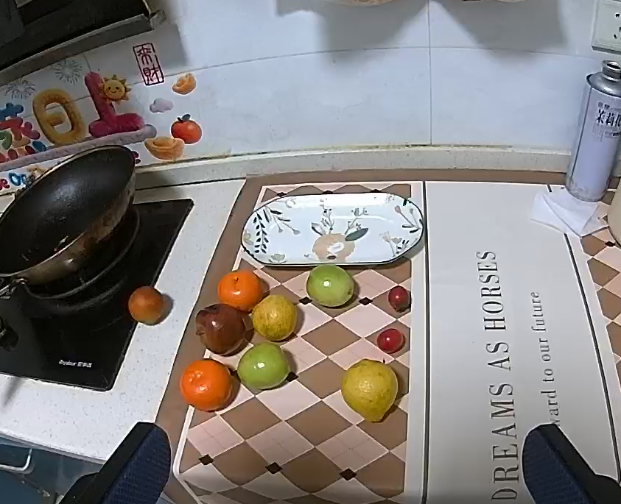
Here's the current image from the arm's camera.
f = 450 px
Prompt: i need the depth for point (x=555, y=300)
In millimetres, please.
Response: 555

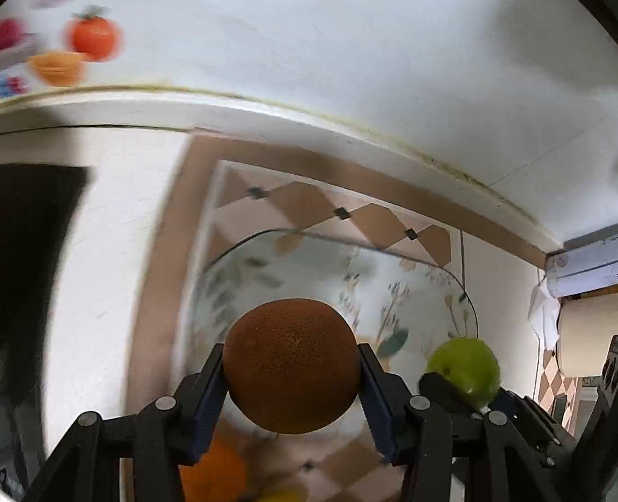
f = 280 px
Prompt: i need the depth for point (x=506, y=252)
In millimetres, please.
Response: 357

